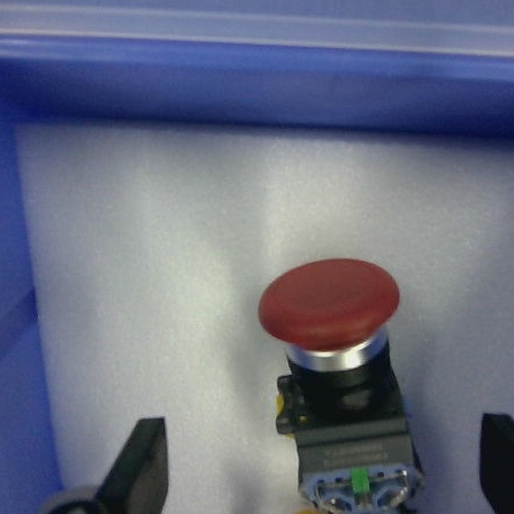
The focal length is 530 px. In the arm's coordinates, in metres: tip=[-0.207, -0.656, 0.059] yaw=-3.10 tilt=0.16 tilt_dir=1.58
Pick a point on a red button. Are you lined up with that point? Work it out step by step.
Red button: at (327, 306)
Where the gripper would land: (321, 430)
Gap right in the image ~ 0.002 m
Gap up in the image ~ 0.041 m
Image right, in the arm's axes = (cos(yaw), sin(yaw)) = (cos(-3.10), sin(-3.10)) = (-0.999, -0.042)
Image up, in the arm's axes = (-sin(yaw), cos(yaw)) = (0.042, -0.999)
Move = gap right * image right + gap up * image up = 0.002 * (-0.999, -0.042) + 0.041 * (0.042, -0.999) = (0.000, -0.041) m
New position = tip + move = (-0.207, -0.656) + (0.000, -0.041) = (-0.207, -0.697) m
Length of the move = sqrt(0.000**2 + (-0.041)**2) = 0.041 m
Lined up (within 0.02 m)? 0.041 >= 0.02, so no
